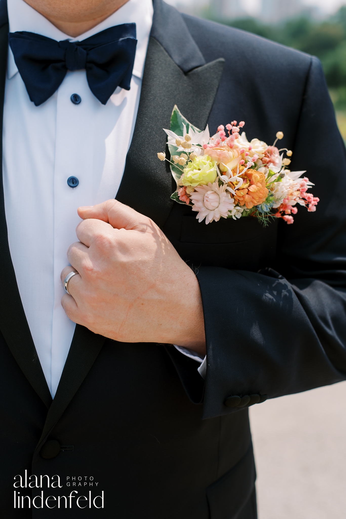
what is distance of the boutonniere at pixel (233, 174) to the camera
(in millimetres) 567 mm
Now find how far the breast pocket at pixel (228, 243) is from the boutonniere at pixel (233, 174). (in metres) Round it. 0.09 m
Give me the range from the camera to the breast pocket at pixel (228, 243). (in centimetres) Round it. 63 cm
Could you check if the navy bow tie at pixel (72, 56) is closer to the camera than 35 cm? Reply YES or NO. NO
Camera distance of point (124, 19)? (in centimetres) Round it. 64 cm
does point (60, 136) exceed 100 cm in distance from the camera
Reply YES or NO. NO
